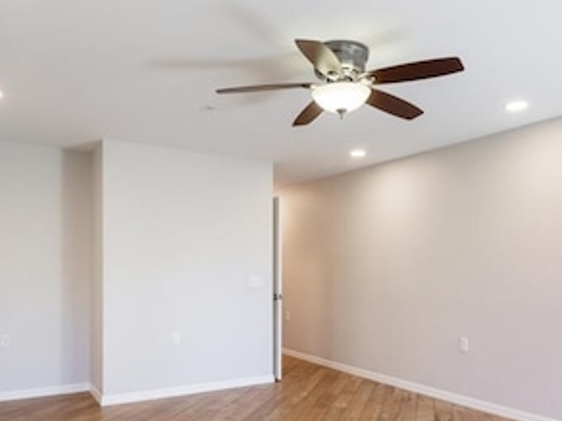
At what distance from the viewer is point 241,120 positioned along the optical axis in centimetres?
427

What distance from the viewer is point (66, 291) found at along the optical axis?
5336 millimetres

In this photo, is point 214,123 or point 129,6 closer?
point 129,6

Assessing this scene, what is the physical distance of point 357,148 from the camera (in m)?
5.29

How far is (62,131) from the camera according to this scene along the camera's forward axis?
4.76 metres

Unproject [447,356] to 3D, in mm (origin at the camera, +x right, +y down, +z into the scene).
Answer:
(1707, 1501, 4849)

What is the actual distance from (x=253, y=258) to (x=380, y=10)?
11.8ft

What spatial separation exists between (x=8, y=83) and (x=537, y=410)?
15.6 ft

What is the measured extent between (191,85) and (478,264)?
3046mm

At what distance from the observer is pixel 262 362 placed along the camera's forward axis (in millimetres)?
5621

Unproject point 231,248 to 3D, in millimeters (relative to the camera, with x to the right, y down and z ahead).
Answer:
(-517, 455, 5552)

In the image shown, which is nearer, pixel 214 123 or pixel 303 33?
pixel 303 33

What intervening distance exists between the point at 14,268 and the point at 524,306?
487 centimetres

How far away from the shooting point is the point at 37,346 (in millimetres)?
5137

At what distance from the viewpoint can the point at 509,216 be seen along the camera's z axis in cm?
444

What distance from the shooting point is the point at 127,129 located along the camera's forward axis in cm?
463

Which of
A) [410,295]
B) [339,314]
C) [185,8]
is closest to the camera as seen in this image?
[185,8]

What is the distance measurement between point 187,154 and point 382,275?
2.56 meters

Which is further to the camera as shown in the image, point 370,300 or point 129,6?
point 370,300

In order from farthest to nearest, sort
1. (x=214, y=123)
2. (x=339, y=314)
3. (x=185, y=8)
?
1. (x=339, y=314)
2. (x=214, y=123)
3. (x=185, y=8)

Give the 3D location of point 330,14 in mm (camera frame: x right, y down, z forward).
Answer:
(249, -922, 2537)

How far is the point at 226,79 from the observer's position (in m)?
3.40

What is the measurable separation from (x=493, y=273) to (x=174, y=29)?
3.43 meters
